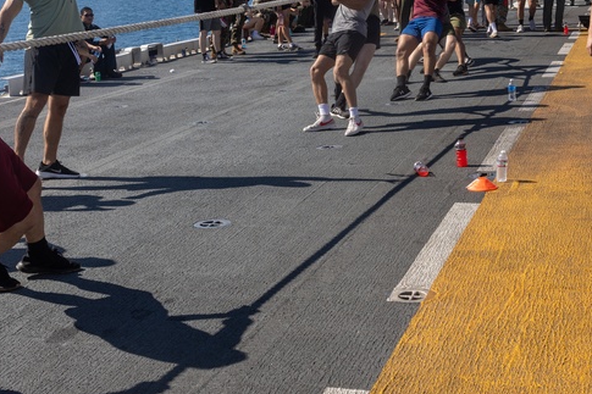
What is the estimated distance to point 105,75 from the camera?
17.6 meters

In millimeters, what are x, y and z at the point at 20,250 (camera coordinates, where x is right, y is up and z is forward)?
(-1844, -358, 6400)

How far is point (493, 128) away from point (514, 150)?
1272mm

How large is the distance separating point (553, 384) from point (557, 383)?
0.02 m

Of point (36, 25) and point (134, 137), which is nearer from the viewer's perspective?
point (36, 25)

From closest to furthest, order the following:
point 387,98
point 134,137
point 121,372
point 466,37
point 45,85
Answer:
point 121,372, point 45,85, point 134,137, point 387,98, point 466,37

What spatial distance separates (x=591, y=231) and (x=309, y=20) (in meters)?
21.1

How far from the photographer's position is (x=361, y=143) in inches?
385

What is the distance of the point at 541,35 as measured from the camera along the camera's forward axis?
20.3 meters

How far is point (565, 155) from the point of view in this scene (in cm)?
864

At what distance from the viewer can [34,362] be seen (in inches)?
177

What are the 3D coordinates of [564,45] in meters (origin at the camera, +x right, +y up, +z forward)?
(5.07, 2.86, 18.13)

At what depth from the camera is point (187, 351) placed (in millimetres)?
4530

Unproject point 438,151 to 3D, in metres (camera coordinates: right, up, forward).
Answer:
(1.35, 0.43, 9.06)

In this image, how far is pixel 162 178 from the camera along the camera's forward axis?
853 centimetres

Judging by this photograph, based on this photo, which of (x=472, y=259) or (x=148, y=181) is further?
(x=148, y=181)

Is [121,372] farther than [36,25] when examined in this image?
No

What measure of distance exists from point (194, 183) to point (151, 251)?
209cm

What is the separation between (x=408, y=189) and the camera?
7.65 metres

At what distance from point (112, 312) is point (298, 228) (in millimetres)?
1846

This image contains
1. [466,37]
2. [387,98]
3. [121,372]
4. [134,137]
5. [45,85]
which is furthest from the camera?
[466,37]

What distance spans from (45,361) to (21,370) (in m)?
0.13

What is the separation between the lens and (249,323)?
4852 mm
